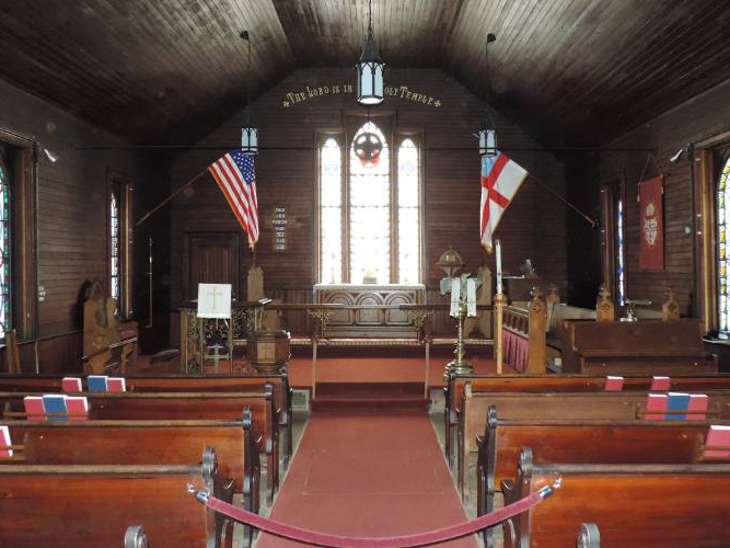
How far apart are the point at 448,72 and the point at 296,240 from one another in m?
4.10

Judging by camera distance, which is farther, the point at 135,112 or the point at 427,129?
the point at 427,129

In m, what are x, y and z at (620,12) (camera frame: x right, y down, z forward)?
(2.59, -2.65, 6.52)

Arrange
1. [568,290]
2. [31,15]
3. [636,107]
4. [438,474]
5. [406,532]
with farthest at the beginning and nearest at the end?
[568,290], [636,107], [31,15], [438,474], [406,532]

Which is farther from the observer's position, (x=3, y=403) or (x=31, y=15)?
(x=31, y=15)

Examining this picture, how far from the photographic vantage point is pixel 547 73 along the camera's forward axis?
8.97 meters

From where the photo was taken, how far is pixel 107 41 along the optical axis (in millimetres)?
7020

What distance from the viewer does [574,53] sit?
7923 millimetres

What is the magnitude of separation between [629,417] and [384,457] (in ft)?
6.33

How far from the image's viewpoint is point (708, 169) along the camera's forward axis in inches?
285

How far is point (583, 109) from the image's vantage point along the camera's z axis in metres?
9.32

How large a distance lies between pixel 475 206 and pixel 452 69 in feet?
8.01

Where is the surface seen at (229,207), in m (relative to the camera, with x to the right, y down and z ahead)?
(-2.45, -1.20, 11.78)

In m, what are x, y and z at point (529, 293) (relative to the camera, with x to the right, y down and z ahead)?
(2.75, 0.32, 10.81)

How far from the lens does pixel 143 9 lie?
6.86 metres

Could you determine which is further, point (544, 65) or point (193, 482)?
point (544, 65)

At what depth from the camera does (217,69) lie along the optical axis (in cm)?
957

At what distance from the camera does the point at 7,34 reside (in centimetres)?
600

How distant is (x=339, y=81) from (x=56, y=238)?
5.97m

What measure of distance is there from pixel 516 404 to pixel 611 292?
650cm

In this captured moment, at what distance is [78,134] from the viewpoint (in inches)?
335

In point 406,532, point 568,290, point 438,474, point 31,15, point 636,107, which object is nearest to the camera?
point 406,532

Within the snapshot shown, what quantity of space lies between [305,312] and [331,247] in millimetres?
1294
